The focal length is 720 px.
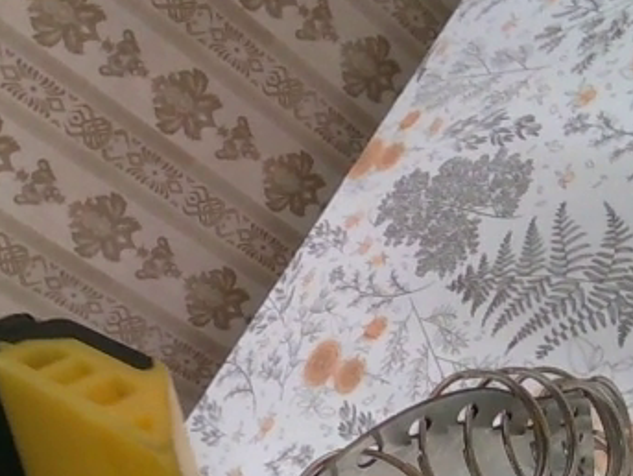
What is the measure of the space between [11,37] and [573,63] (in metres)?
0.45

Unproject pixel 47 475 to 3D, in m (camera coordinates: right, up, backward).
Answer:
(-0.059, -0.052, -0.150)

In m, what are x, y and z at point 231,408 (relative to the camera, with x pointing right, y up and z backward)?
(-0.074, -0.149, -0.620)

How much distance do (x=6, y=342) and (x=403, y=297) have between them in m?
0.39

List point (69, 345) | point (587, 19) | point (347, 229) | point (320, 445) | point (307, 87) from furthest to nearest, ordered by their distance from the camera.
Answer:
point (307, 87) → point (347, 229) → point (587, 19) → point (320, 445) → point (69, 345)

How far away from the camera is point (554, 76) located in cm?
53.8

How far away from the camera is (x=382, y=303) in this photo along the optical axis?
0.54 m

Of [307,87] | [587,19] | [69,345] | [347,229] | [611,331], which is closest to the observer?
[69,345]

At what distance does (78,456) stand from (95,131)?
21.98 inches

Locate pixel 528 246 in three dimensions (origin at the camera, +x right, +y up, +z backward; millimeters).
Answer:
(128, -6, -459)

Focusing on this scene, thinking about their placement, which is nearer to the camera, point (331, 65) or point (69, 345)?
point (69, 345)

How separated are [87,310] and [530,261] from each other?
1.384ft

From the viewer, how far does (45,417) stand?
145 mm

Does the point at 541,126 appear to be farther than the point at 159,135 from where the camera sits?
No

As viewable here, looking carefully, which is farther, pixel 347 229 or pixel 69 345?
pixel 347 229

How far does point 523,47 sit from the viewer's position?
59.2 cm

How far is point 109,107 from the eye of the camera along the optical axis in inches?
25.98

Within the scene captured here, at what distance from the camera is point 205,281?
727mm

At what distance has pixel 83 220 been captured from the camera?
2.182 ft

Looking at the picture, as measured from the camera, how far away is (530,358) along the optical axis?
0.41 m

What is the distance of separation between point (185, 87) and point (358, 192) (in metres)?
0.19

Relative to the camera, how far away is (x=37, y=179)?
2.106 ft

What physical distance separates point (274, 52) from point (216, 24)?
0.06 meters
